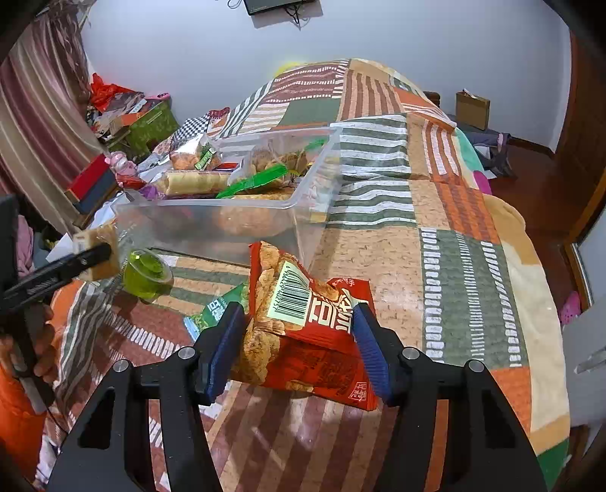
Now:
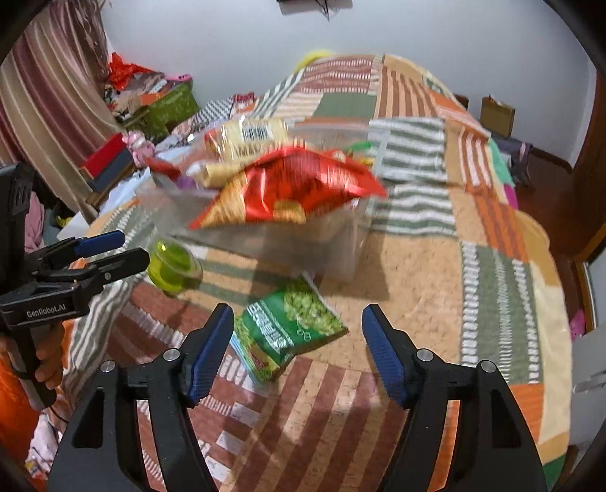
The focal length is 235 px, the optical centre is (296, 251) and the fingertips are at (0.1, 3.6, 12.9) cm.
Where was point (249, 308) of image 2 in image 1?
[209, 305]
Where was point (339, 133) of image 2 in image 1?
[296, 136]
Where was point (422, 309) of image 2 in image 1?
[380, 297]
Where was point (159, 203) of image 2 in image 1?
[135, 218]
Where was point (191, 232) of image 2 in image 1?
[165, 243]
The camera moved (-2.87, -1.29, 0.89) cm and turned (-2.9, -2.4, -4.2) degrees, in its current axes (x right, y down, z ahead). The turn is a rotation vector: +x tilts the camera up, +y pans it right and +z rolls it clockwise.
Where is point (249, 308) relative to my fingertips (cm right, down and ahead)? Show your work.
Same point in image 1: (209, 305)
Lens distortion: too large to triangulate
Depth by eye ≈ 16.7 cm
Right of the camera ≈ -3.5 cm
Down from the camera ≈ 4.2 cm
Offset = (right, down, depth) - fingertips = (-3.5, 4.2, 16.7) - (0.1, 3.6, 12.9) = (-3.6, 0.6, 3.8) cm
Between the fingers? no
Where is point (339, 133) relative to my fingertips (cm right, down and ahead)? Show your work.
Same point in image 1: (296, 136)
Lens distortion: too large to triangulate
Depth by eye ≈ 23.2 cm
Right of the camera ≈ 4.8 cm
Down from the camera ≈ -13.0 cm
Offset = (right, down, depth) - fingertips = (4.8, -13.0, 23.2) - (0.1, 3.6, 12.9) = (4.7, -16.6, 10.3) cm
Between the fingers? no
